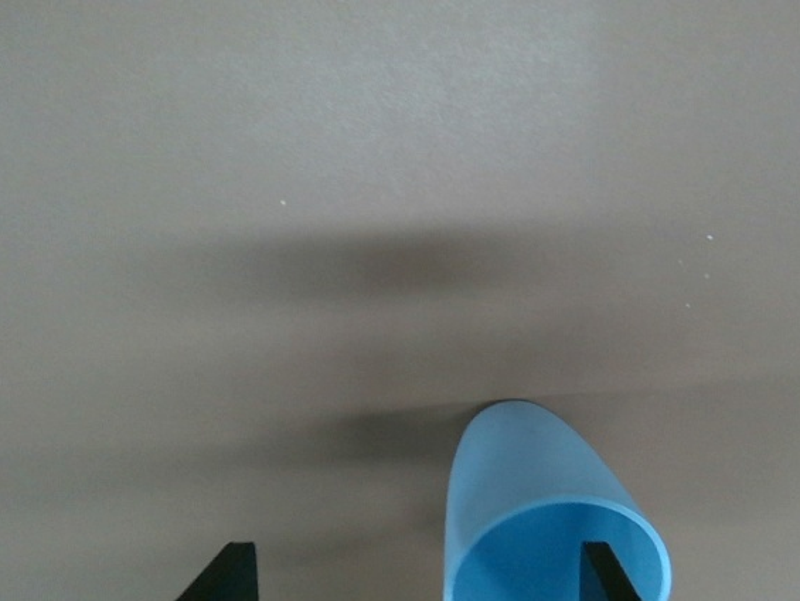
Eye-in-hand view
wrist camera vertical offset from the gripper axis to the blue cup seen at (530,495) -> 1 centimetre up.
how much further does the gripper need to advance to be level with the blue cup -> 2 centimetres.
Looking at the image, does the blue cup sit to the right of the end effector? Yes or no? -> Yes.
